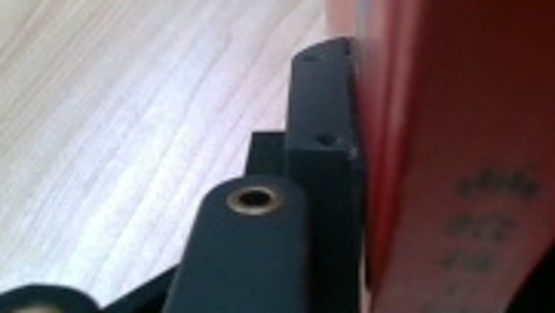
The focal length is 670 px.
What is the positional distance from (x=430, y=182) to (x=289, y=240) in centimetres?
1.9

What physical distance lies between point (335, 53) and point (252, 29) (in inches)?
8.51

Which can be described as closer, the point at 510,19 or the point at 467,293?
the point at 510,19

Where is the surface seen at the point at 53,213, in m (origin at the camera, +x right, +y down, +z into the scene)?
(-0.082, 0.020, 0.256)

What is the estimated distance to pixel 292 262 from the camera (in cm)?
6.5

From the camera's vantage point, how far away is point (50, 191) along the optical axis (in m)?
0.260

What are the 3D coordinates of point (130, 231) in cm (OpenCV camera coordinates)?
(-5.4, 2.7, 25.7)

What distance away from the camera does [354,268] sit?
82mm

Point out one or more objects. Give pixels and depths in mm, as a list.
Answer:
- red book [492, 26]: 39 mm

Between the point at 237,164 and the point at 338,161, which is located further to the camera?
the point at 237,164

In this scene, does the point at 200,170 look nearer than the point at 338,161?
No

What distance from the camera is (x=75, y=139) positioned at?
272 millimetres

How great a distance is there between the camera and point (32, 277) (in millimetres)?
243

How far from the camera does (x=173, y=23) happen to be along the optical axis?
0.309 meters

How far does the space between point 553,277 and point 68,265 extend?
0.667ft

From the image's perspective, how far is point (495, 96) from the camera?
1.77 inches

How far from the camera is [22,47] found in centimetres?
28.9

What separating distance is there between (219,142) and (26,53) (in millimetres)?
91
